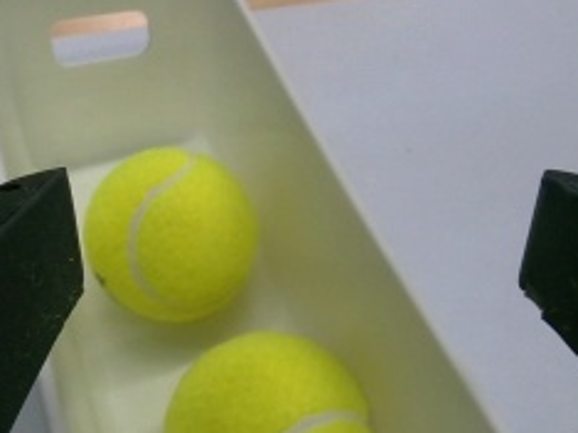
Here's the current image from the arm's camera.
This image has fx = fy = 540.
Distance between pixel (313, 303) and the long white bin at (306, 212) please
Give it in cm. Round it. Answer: 4cm
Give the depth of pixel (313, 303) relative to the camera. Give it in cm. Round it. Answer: 20cm
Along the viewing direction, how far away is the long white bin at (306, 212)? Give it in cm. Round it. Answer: 19cm
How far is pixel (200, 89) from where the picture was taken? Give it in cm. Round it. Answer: 26cm
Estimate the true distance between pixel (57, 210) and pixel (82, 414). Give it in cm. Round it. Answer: 13cm
